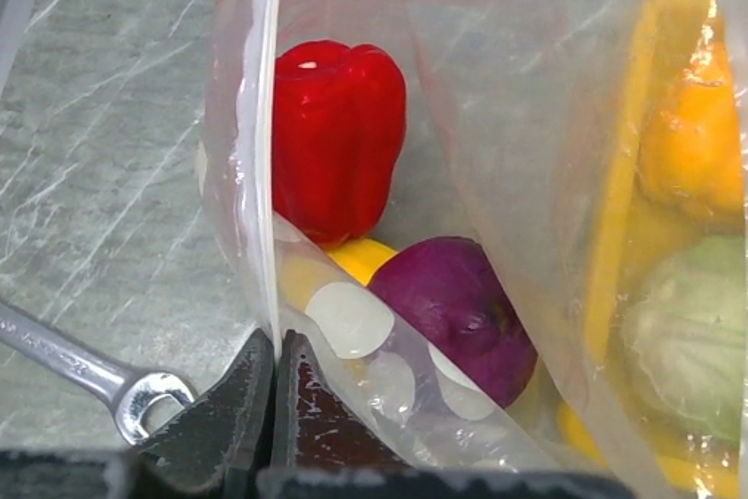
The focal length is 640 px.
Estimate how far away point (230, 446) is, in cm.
8.2
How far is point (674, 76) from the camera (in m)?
0.311
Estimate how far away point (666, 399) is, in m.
0.287
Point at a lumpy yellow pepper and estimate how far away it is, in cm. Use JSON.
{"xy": [688, 148], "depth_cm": 30.5}
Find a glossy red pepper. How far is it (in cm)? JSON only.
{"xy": [341, 95], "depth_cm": 26.5}
